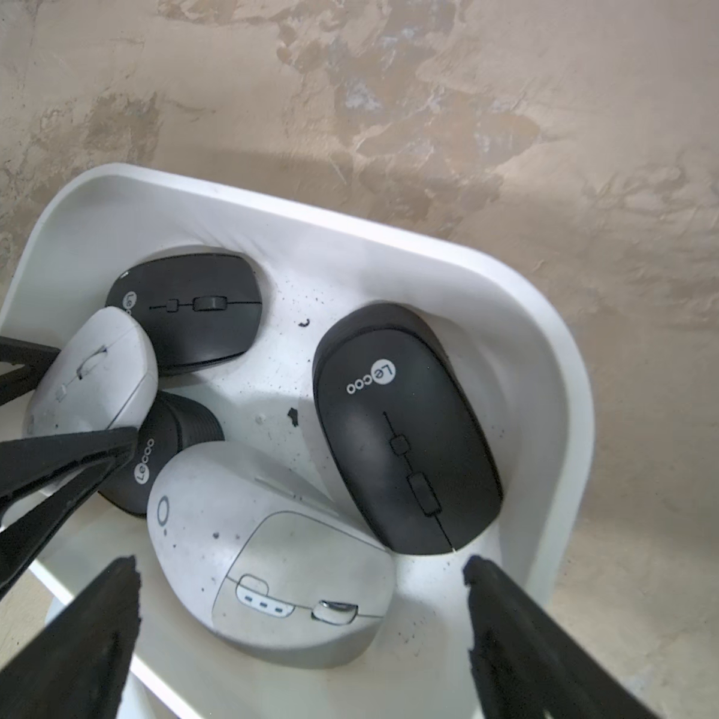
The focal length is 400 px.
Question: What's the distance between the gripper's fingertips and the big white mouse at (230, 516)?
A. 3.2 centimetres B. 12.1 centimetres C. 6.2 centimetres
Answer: C

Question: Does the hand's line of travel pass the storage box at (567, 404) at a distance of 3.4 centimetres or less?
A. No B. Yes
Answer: A

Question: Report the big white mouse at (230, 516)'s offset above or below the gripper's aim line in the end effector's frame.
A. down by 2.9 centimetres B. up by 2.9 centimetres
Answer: A

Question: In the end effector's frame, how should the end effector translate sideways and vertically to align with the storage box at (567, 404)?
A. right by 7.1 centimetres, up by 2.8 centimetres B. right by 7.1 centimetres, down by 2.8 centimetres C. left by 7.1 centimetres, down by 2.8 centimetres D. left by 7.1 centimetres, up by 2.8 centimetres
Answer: A

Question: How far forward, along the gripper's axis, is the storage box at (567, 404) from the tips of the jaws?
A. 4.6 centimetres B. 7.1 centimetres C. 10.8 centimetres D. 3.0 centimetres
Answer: D

